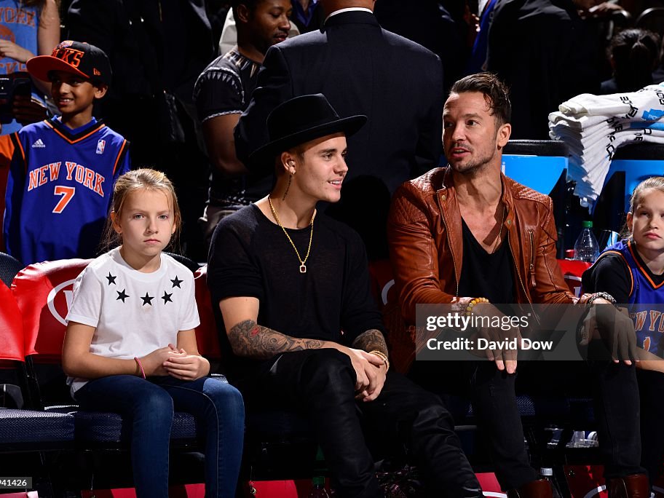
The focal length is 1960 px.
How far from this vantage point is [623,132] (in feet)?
33.7

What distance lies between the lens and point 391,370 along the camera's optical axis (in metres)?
7.92

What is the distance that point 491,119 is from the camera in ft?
26.5

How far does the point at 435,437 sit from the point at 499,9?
5549mm

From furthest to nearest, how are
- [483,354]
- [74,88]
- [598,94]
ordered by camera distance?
[598,94], [74,88], [483,354]

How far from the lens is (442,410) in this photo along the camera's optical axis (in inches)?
274

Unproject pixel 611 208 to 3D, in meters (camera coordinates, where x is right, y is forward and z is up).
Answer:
(1.48, 10.37, 0.21)

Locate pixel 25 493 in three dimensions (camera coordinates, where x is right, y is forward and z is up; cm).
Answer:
(-112, 713, -89)

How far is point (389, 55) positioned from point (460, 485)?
2526 mm

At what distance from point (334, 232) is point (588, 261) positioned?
2758 millimetres

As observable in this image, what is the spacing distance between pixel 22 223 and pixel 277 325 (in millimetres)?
1889

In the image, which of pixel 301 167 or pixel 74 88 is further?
pixel 74 88

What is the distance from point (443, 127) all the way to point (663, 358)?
139 cm

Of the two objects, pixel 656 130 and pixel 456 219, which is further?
pixel 656 130

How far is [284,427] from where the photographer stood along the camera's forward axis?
7142mm

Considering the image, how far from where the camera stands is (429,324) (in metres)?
7.57

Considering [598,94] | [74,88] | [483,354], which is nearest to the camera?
[483,354]

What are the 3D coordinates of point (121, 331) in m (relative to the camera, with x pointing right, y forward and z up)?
(-0.77, 7.15, -0.30)

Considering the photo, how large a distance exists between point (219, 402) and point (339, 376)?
0.45 m

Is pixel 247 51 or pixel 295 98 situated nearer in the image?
pixel 295 98

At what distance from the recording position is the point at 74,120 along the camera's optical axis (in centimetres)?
908

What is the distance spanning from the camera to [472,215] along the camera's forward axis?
8.17 m

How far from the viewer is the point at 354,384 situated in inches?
272
